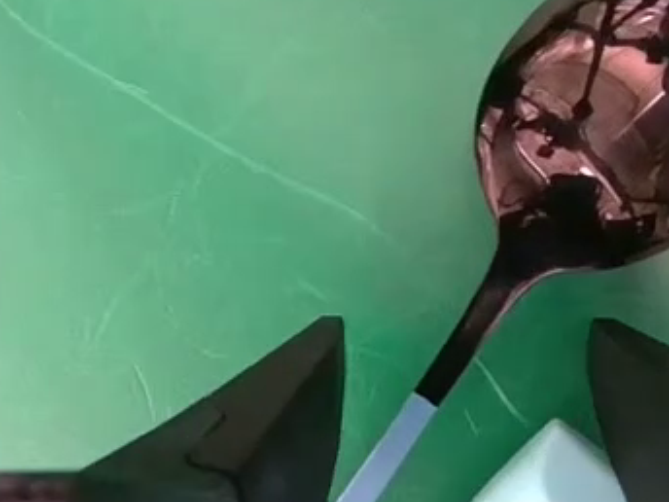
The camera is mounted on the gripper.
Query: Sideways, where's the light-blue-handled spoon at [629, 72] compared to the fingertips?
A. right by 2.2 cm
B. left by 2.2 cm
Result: A. right by 2.2 cm
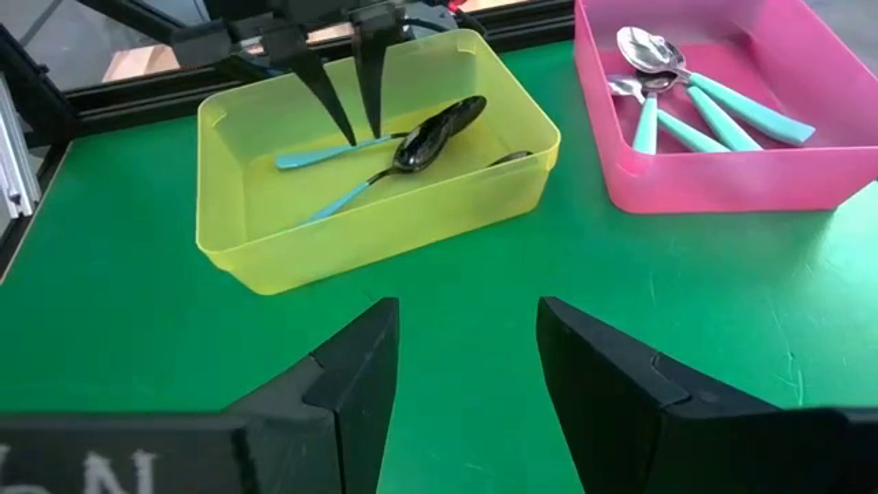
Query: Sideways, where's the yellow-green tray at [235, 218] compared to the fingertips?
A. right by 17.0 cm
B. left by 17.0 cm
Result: B. left by 17.0 cm
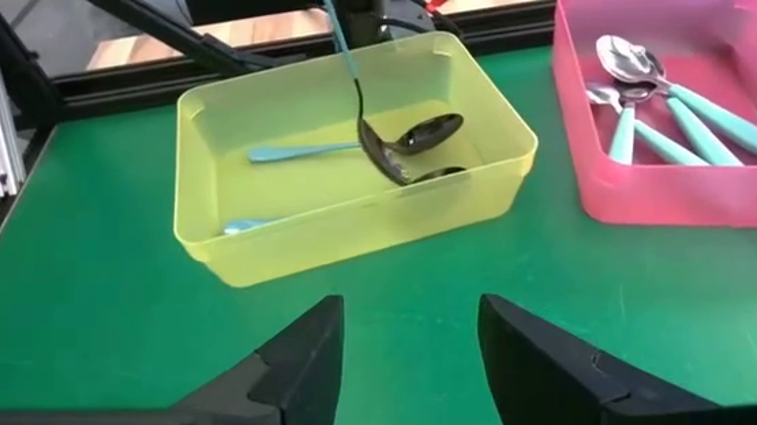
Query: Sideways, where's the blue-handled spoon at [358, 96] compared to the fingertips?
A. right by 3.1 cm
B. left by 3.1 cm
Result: B. left by 3.1 cm
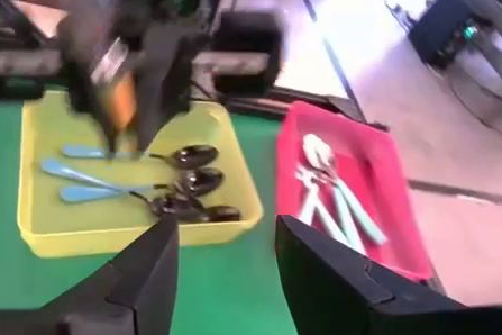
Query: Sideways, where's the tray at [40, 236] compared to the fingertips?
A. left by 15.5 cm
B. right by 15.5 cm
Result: A. left by 15.5 cm
